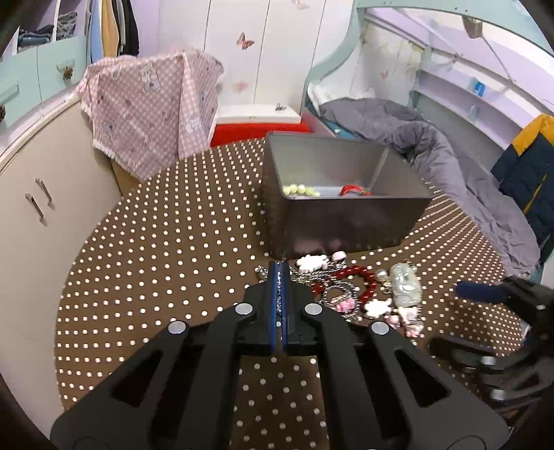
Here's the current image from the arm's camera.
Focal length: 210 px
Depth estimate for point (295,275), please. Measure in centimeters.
16.5 centimeters

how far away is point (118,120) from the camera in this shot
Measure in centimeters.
64.6 centimeters

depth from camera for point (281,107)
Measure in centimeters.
143.9 centimeters

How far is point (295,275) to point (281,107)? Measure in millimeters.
1525 millimeters

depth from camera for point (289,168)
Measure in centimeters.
22.0 centimeters

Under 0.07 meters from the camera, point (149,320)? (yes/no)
no

